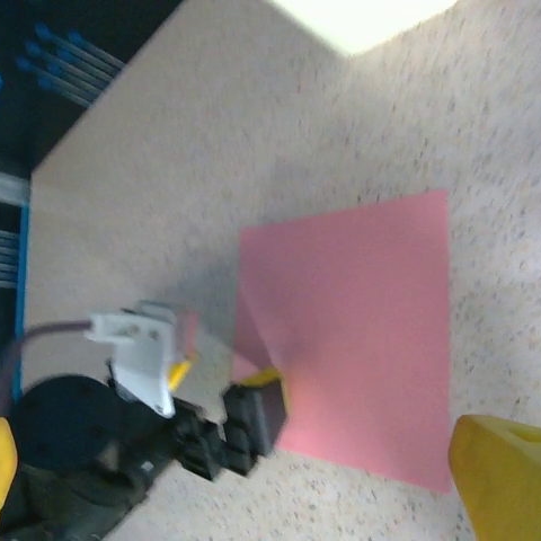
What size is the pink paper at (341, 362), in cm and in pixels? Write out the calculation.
Real size ≈ 19.1 cm
Endpoints: (340, 212), (342, 463)
Apparent size = √((342 − 340)² + (463 − 212)²) = 251 px
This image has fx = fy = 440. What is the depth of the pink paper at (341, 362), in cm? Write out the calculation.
Distance = focal length × real size ÷ apparent size = 440 × 19.1 ÷ 251 = 33.5 cm
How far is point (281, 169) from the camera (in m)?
0.410
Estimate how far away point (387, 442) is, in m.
0.299
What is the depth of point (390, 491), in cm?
29.2
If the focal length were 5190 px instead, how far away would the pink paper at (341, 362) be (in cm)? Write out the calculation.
Distance = focal length × real size ÷ apparent size = 5190 × 19.1 ÷ 251 = 394.9 cm
